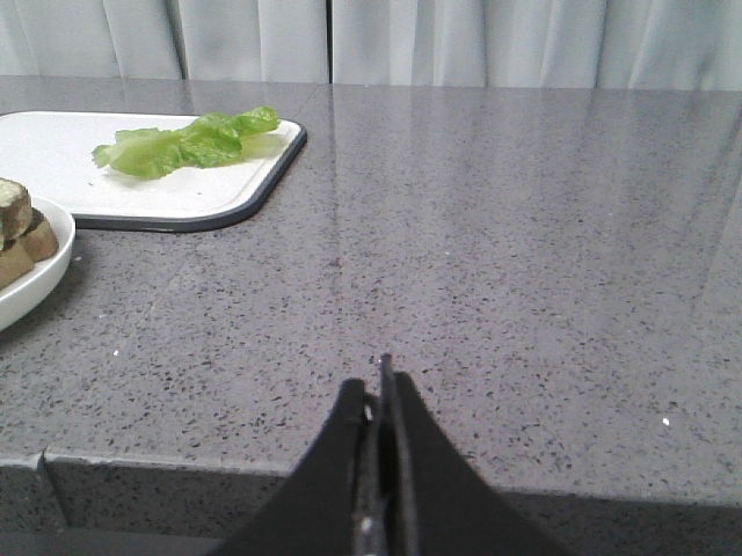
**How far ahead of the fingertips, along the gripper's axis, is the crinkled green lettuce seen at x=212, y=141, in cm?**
35.5 cm.

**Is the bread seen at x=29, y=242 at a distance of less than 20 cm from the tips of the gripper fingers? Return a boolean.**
False

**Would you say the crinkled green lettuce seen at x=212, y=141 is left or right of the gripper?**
Left.

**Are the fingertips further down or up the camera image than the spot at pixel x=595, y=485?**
Up.

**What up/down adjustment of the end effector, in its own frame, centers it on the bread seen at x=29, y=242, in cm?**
Down by 2.2 cm.

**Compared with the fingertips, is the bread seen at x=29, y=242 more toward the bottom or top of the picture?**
Top.

